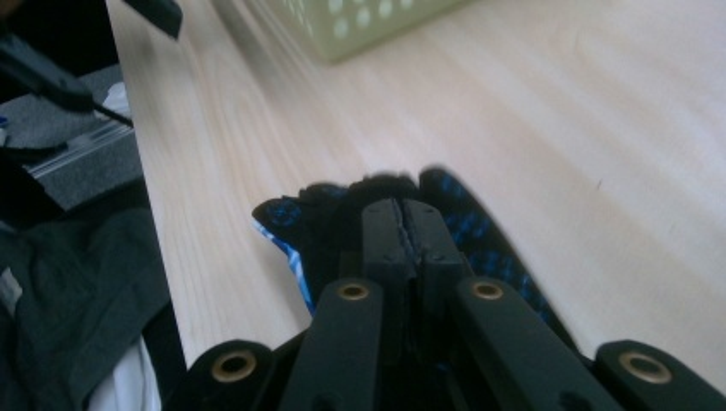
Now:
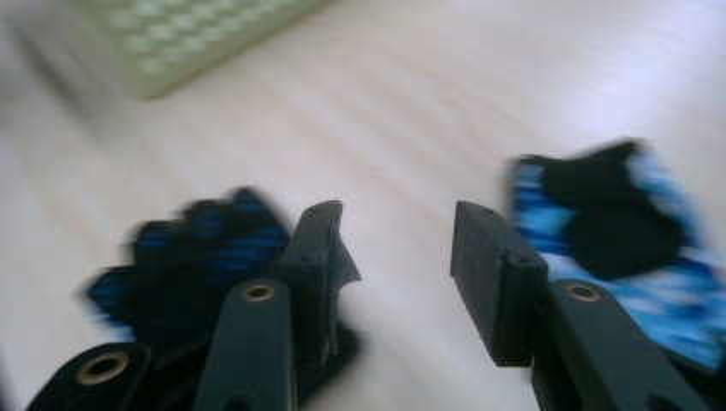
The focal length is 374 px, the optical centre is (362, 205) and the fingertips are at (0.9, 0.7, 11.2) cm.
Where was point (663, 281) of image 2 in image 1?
out of view
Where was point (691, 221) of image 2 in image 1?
out of view
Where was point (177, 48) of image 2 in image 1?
[369, 11]
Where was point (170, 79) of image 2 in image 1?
[353, 44]
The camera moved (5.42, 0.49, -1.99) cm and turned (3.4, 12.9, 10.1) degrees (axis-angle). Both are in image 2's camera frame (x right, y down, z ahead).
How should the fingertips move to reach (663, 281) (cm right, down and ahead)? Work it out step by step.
Same point in image 1: out of view, so can't triangulate
Estimated depth ≈ 15.6 cm
Right of the camera = (x − centre x) × depth ÷ focal length = (663 − 362) × 15.6 ÷ 374 = 12.6 cm
Down from the camera = (y − centre y) × depth ÷ focal length = (281 − 205) × 15.6 ÷ 374 = 3.2 cm
From the fingertips = (right, down, depth) − fingertips = (12.6, 3.2, 15.6) − (0.9, 0.7, 11.2) = (11.7, 2.5, 4.4) cm
Between the fingers? no
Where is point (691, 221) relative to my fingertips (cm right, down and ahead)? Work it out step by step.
Same point in image 1: out of view, so can't triangulate
Estimated depth ≈ 16.7 cm
Right of the camera ≈ 14.9 cm
Down from the camera ≈ 0.7 cm
From the fingertips = (right, down, depth) − fingertips = (14.9, 0.7, 16.7) − (0.9, 0.7, 11.2) = (14.0, 0.0, 5.5) cm
Between the fingers? no
